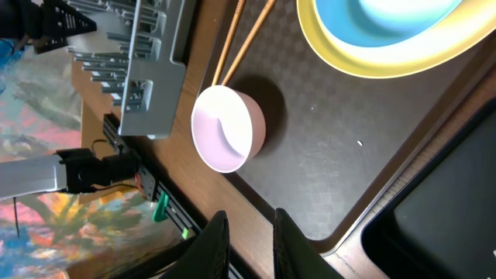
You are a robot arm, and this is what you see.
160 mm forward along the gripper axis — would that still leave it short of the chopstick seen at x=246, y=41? yes
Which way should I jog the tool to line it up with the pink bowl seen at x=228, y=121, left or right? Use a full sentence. To center on the pink bowl seen at x=228, y=121, the arm must translate left.
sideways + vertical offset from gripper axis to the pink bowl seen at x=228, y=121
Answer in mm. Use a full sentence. The in-plane displacement from the gripper axis to the pink bowl seen at x=228, y=121 amounts to 29 mm to the left and 68 mm down.
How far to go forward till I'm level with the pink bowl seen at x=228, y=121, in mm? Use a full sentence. Along where the gripper points, the separation between its tips and the pink bowl seen at x=228, y=121 is 297 mm.
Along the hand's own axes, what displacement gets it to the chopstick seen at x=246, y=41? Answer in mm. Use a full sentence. Using the gripper's own axes, the move from the fingertips to the chopstick seen at x=246, y=41 is 1 mm to the left, 49 mm up and 302 mm forward.
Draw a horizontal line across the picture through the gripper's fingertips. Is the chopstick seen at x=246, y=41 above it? Yes.
